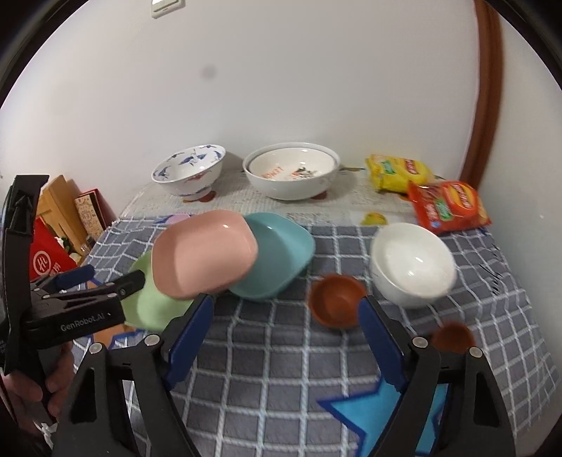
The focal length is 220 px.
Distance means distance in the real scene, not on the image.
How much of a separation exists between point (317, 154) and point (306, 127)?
0.252 feet

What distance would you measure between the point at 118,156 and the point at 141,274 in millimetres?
606

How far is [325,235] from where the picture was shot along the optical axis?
13.68 inches

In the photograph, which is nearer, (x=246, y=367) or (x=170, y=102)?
(x=246, y=367)

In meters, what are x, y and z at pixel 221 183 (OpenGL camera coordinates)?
(-0.158, 0.138, -0.506)

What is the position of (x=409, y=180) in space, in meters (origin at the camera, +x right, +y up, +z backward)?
(0.250, 0.119, -0.377)

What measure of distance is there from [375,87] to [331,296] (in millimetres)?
467

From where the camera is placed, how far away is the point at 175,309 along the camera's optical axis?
0.26 meters

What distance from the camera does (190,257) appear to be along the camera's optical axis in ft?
0.96

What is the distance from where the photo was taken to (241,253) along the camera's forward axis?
27.6cm

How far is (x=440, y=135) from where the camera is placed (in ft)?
1.41

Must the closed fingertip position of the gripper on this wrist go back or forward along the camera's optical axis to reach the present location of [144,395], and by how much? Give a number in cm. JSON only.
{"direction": "back", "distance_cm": 8.7}

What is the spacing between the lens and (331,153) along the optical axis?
44.0cm

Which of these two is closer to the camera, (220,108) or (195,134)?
(220,108)

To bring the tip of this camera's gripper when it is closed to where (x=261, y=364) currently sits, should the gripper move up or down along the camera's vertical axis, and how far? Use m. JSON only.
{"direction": "down", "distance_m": 0.102}

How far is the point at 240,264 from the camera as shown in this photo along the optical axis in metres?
0.26

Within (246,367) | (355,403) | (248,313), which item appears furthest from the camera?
(248,313)

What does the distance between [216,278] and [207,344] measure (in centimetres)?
8.2

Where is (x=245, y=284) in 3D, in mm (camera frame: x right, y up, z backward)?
(-54, -61, -286)

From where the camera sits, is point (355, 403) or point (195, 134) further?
point (195, 134)

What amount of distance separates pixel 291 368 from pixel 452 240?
14.11 inches

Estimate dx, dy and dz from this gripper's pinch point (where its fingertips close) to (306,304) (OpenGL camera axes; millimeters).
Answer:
(25, -46, -137)

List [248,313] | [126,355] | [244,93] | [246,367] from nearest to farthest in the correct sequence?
[126,355]
[246,367]
[248,313]
[244,93]

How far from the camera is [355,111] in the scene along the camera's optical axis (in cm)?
43.0

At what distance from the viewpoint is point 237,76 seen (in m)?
0.38

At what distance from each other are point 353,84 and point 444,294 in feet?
1.50

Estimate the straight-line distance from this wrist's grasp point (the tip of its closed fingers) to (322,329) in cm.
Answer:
13.0
